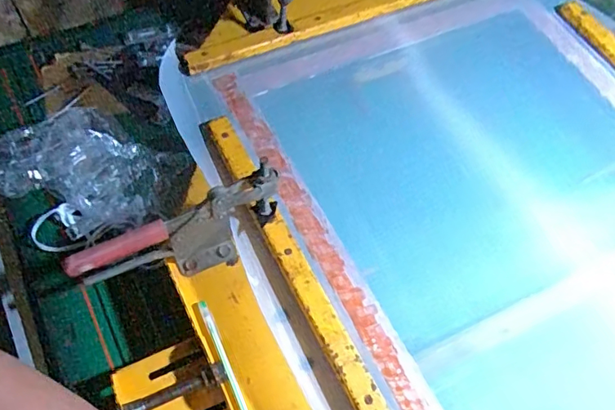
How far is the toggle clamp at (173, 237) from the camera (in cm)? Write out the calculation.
Edges: (69, 277), (279, 173)
Physical size ≈ 25.2 cm
Size in the image = √((279 - 69)² + (277 - 173)²) = 234 px
Focal length ≈ 490 px
Distance from the camera = focal length × physical size / size in the image = 490 × 25.2 / 234 = 52.8 cm
